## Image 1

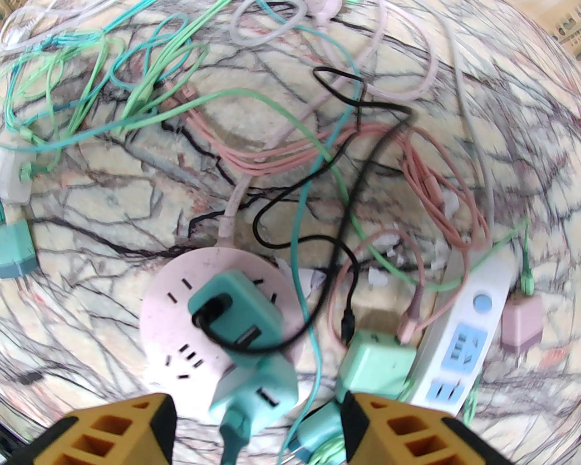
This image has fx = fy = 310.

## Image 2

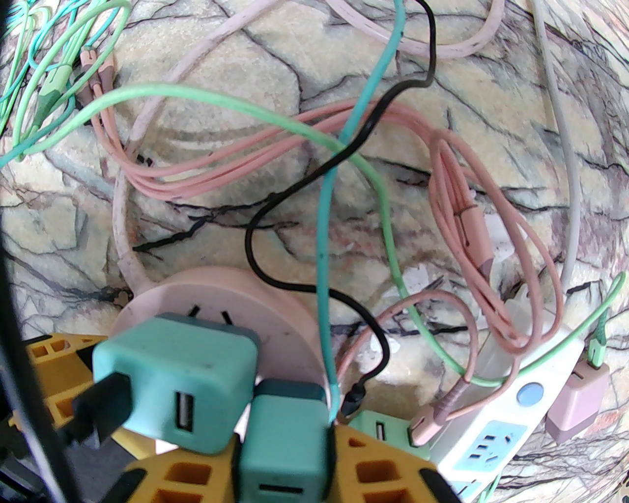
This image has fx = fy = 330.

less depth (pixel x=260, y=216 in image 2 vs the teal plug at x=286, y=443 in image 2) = the teal plug at x=286, y=443 in image 2
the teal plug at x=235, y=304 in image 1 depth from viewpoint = 14.1 cm
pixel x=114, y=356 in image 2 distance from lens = 7.5 cm
